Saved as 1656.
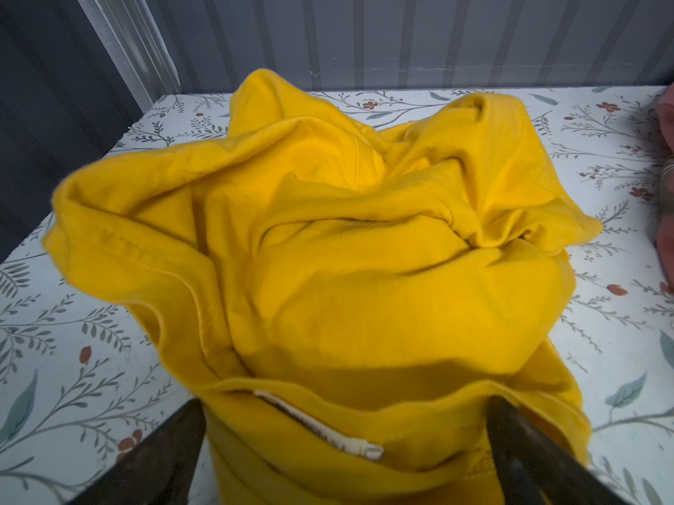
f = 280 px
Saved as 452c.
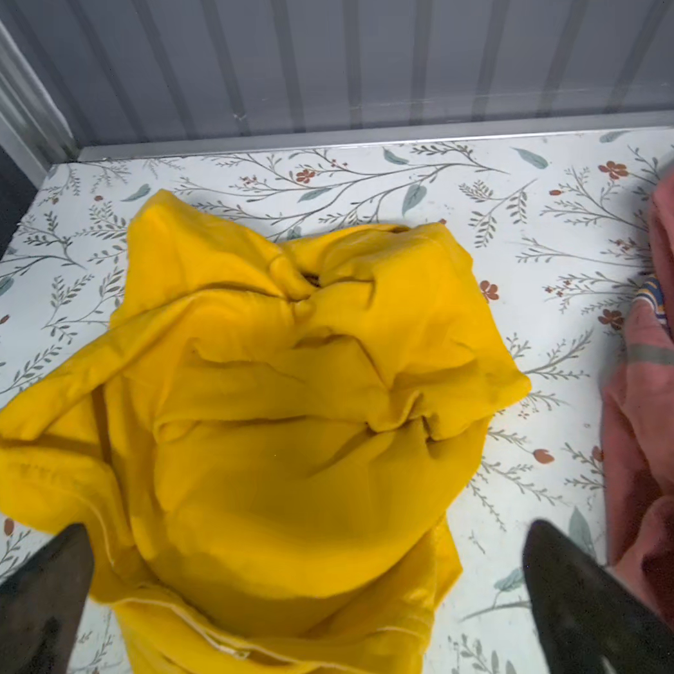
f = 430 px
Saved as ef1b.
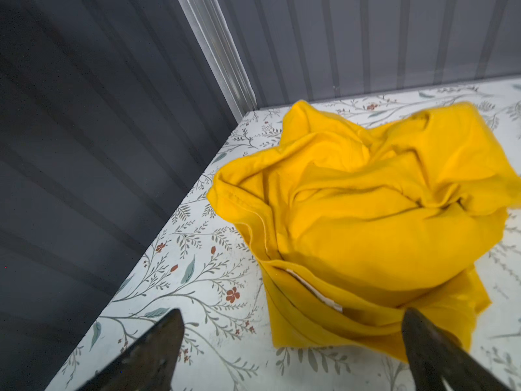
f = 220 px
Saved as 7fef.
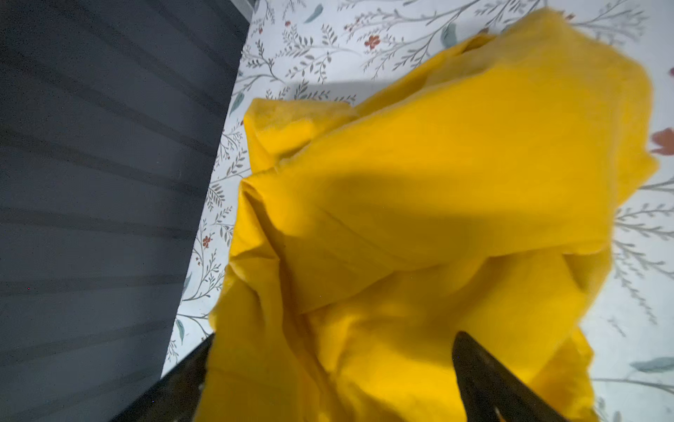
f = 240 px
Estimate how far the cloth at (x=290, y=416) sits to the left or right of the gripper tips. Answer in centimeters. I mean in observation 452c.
left by 0.5 centimetres
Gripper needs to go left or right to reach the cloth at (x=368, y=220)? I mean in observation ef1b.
right
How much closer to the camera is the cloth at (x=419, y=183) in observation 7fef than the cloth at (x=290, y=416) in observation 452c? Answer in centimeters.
10.7 centimetres
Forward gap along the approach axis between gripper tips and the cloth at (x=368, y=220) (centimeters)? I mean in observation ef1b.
8.3 centimetres
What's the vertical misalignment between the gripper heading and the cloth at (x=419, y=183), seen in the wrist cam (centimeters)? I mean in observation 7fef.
up by 5.1 centimetres
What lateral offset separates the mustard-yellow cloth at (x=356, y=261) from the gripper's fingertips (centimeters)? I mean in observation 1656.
right by 0.7 centimetres
